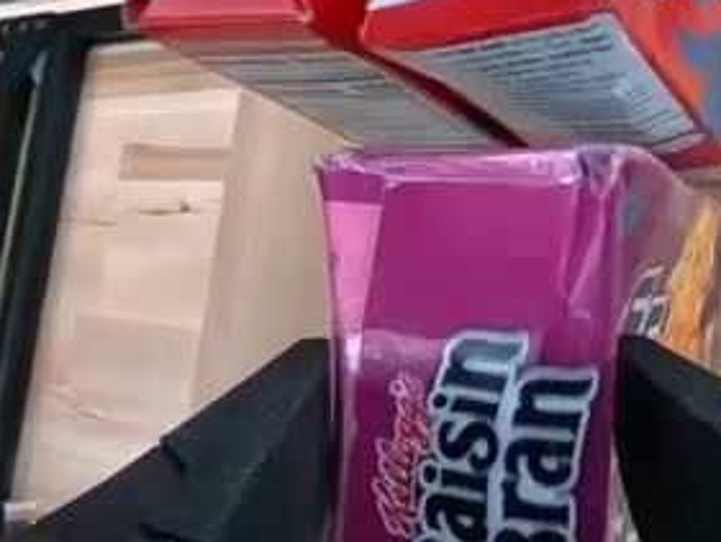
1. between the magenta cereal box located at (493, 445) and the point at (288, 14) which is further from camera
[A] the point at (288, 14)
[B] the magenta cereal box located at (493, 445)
[A]
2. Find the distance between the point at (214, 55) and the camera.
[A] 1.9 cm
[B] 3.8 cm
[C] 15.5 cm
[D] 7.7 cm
[C]
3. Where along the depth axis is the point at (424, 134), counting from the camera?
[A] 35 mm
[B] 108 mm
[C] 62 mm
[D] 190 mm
[D]
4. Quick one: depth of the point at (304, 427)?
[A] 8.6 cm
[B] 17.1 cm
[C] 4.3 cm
[A]
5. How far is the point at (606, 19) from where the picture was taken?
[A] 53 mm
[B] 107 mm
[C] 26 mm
[B]
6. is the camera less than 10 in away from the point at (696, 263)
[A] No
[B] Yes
[B]
